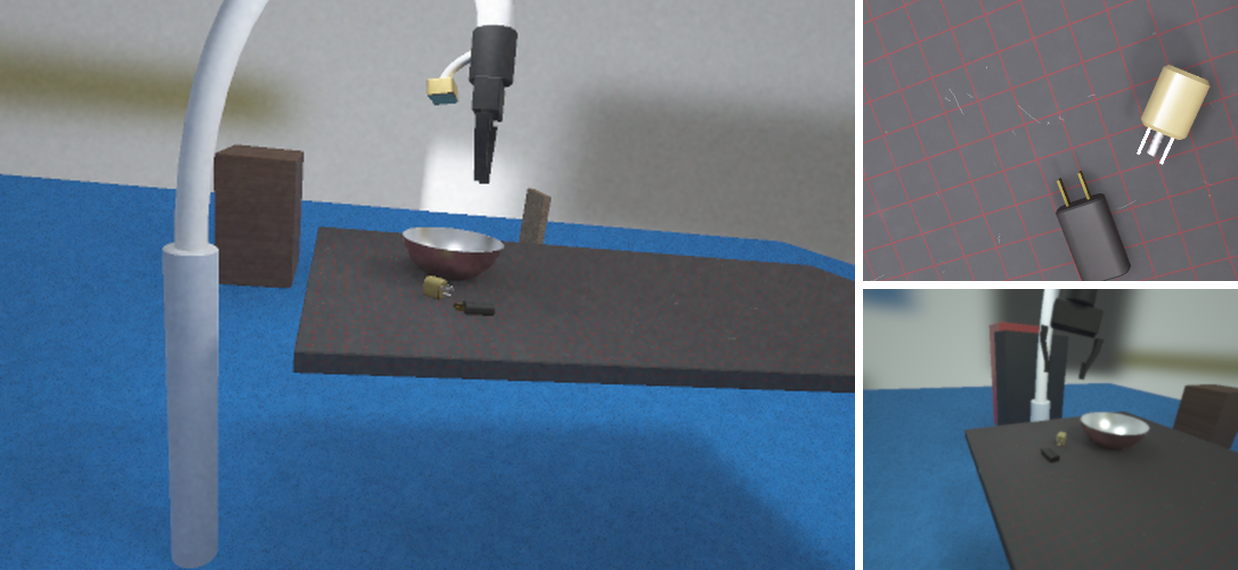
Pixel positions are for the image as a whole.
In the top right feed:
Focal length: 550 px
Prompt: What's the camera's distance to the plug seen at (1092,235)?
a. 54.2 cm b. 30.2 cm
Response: b

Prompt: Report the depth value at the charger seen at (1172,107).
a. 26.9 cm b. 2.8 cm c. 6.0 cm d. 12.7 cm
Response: a

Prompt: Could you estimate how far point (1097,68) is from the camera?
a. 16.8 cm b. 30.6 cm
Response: b

